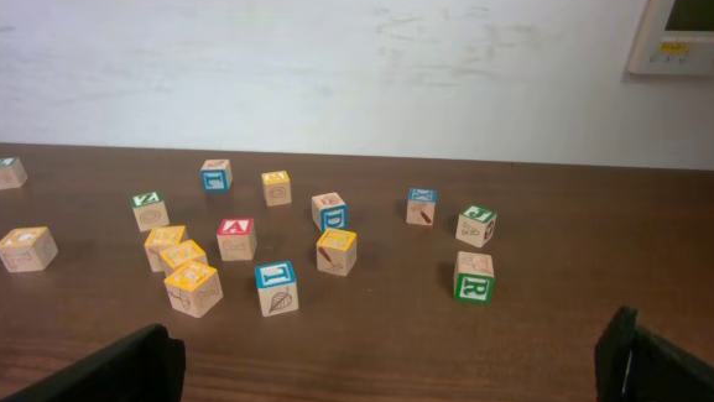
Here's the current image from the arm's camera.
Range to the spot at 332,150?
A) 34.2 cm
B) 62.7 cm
B)

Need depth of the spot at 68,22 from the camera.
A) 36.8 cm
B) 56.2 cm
B)

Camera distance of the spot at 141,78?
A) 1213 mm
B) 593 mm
B)

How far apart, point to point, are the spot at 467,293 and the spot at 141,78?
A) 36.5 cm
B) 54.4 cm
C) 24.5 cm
B)

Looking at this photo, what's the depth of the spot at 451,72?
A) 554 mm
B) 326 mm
A)

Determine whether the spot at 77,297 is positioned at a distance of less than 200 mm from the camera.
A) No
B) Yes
A)

